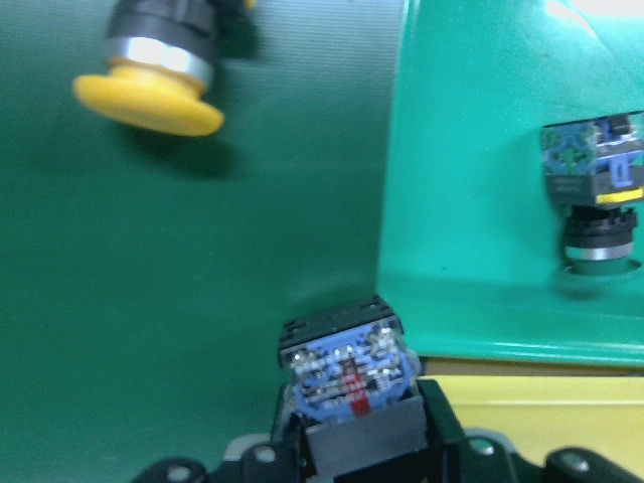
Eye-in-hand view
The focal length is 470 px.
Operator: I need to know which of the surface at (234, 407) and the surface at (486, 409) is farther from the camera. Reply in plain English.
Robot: I think the surface at (486, 409).
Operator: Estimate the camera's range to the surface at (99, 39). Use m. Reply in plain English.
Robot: Roughly 0.139 m.
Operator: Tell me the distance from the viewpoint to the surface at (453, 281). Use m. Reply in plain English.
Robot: That's 0.242 m.
